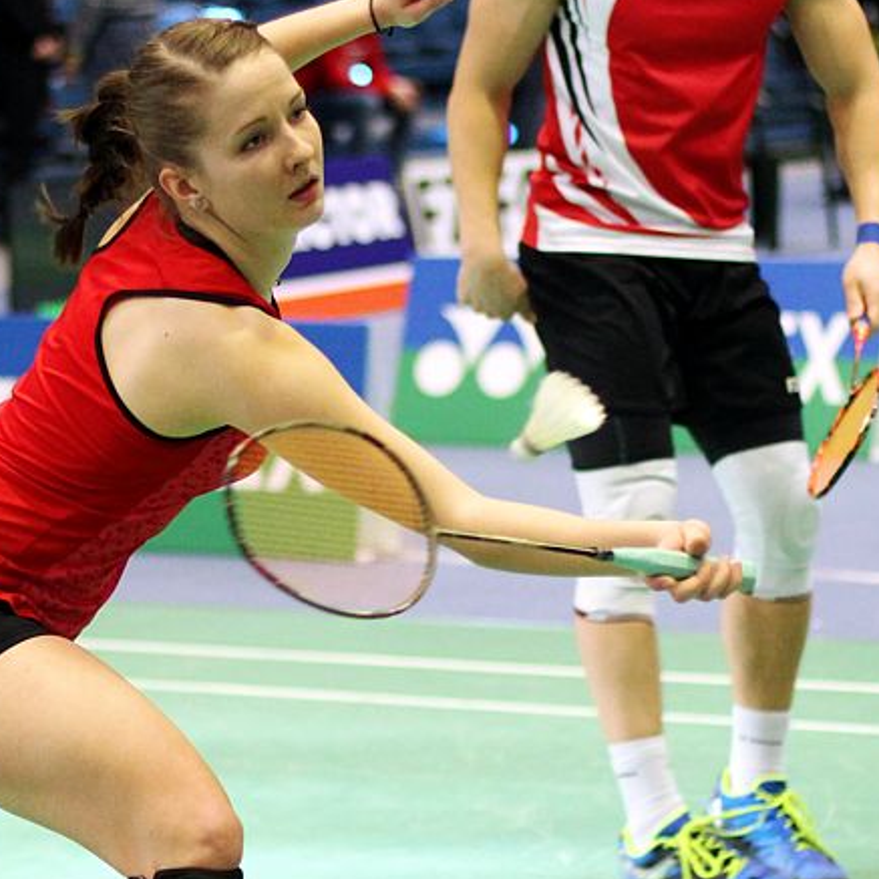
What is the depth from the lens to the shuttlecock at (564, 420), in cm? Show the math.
Edges: (561, 372), (521, 458)
Actual span across the view ≈ 13.3 cm
Span in the image = √((561 − 521)² + (458 − 372)²) = 95 px
Focal length ≈ 2880 px
Distance = focal length × actual span ÷ span in the image = 2880 × 13.3 ÷ 95 = 403.2 cm
